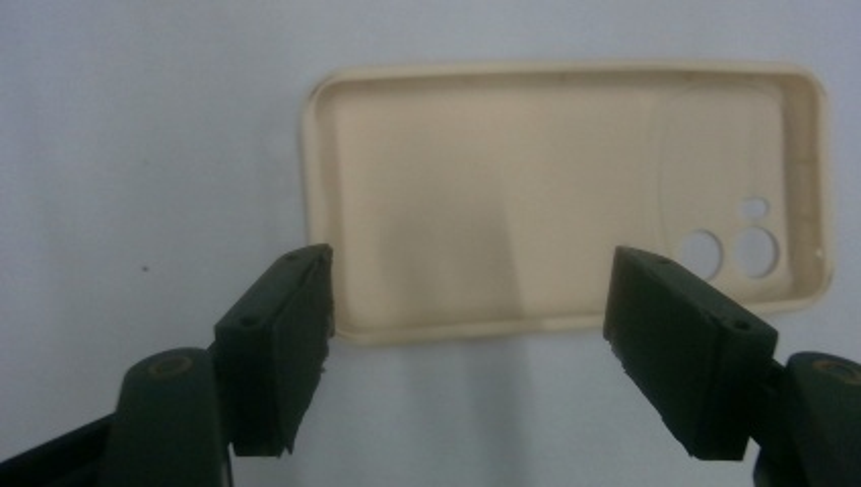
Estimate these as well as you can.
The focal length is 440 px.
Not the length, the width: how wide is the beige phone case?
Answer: approx. 8.8cm
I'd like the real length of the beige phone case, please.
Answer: approx. 18.2cm
